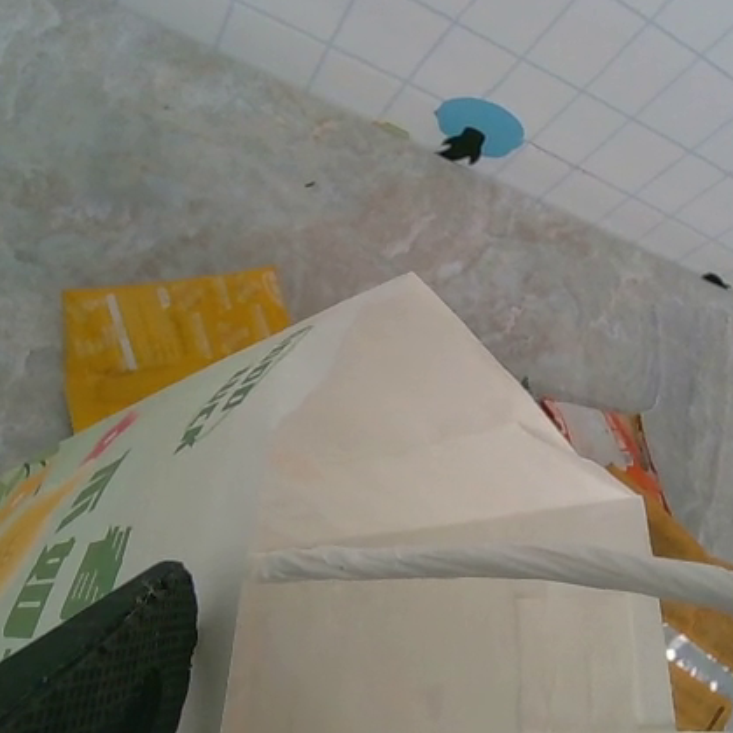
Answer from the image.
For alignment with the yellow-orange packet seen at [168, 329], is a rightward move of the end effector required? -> no
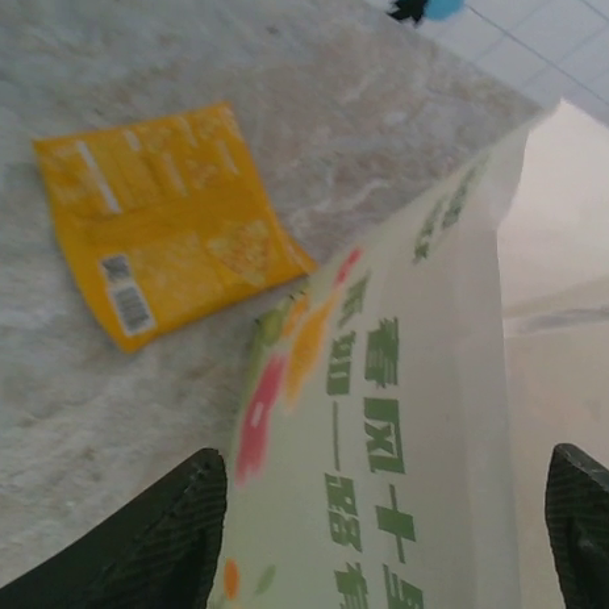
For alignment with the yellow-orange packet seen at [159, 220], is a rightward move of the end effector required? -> no
